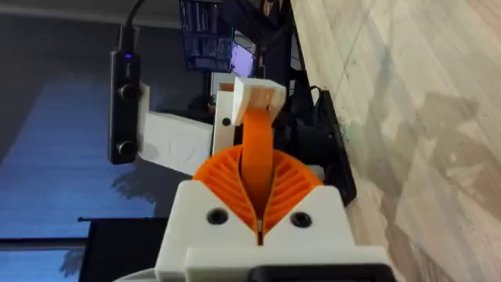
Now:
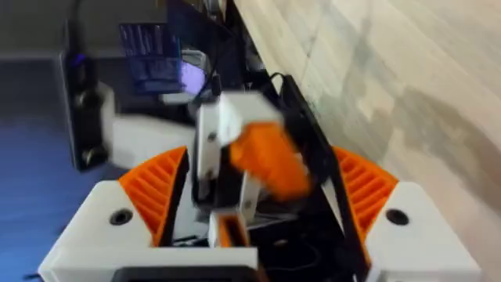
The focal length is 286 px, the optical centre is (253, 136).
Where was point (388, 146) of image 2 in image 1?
[406, 194]
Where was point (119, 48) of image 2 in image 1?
[176, 19]
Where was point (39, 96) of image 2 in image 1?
[101, 58]
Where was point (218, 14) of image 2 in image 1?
[274, 2]
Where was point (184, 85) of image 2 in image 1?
[232, 66]
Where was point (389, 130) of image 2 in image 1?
[410, 179]
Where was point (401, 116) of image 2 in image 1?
[424, 169]
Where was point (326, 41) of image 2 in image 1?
[366, 68]
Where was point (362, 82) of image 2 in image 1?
[393, 122]
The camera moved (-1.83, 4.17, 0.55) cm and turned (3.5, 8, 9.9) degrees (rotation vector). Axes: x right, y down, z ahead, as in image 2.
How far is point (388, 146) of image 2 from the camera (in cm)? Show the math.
In image 1: (406, 194)
Lens distortion: small
Without the rotation = (406, 194) rotated by (-3.5, -8, -9.9) degrees = (368, 185)
Parallax in y = 185 - 146 = 39 px
Pixels from centre = 185 - 136 = 49 px
Depth = (focal length · move down - pixels from centre · move ahead) / parallax = (286 · 4.17 - 49 · 0.55) / 39 = (1192.62 - 26.95) / 39 = 1165.67 / 39 = 29.9 cm
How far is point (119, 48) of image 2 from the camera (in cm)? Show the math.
In image 1: (176, 19)
Lens distortion: small
Without the rotation = (176, 19) rotated by (-3.5, -8, -9.9) degrees = (115, 52)
Parallax in x = 115 - 119 = -4 px, too small to triangulate
Depth by eye ≈ 192.6 cm
